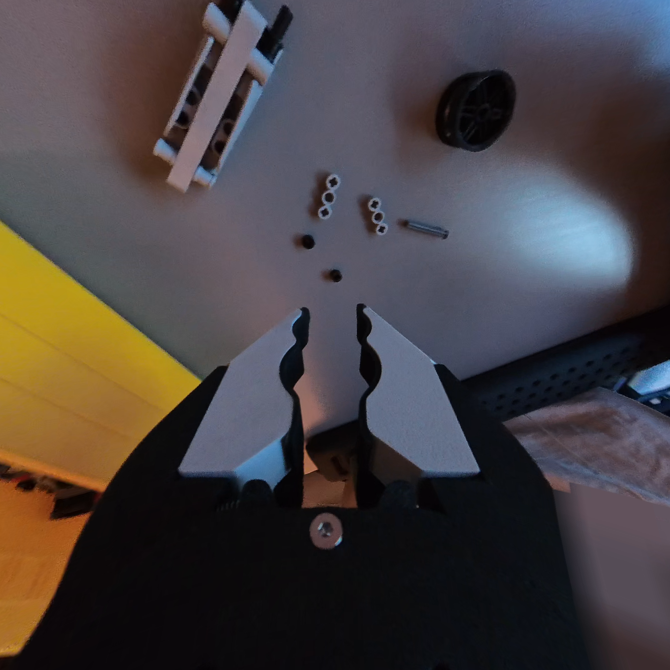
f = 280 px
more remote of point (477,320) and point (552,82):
Point (477,320)
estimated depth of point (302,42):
4.6 inches
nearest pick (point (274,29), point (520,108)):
Point (274,29)
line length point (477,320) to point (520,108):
6.0 inches
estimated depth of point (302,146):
5.6 inches
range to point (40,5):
3.8 inches
